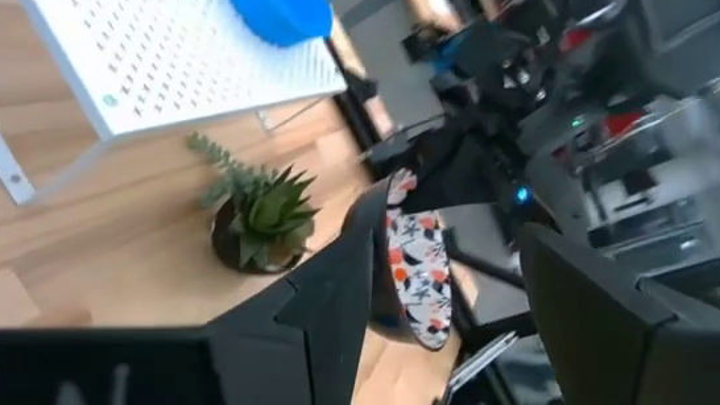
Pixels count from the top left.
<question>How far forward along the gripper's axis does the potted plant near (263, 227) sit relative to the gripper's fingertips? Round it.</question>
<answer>approx. 27 centimeters</answer>
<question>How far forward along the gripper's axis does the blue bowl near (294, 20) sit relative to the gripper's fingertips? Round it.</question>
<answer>approx. 35 centimeters</answer>
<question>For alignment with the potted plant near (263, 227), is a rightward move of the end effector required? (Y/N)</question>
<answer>N</answer>
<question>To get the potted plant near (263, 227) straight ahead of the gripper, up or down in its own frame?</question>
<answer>down</answer>
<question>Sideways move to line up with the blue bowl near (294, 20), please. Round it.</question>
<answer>13 centimeters to the left</answer>
